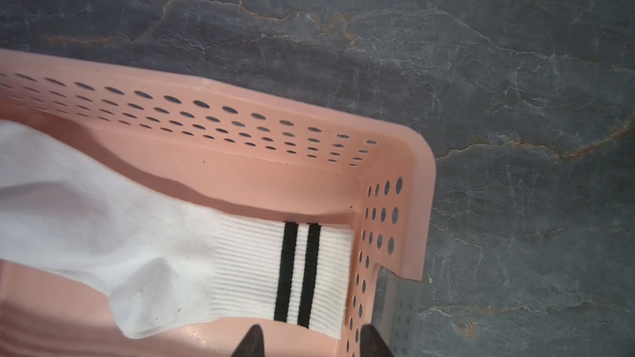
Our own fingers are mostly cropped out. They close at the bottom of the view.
Pick whichever of the pink basket at pixel column 418, row 204 and the white sock at pixel column 116, row 234 is closer to the fingertips. Tell me briefly.
That would be the pink basket.
